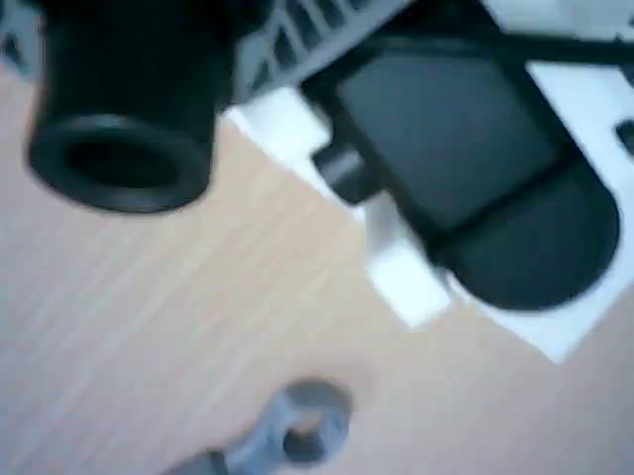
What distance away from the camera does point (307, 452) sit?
10.00 inches

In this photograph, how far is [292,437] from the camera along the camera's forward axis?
0.259 metres
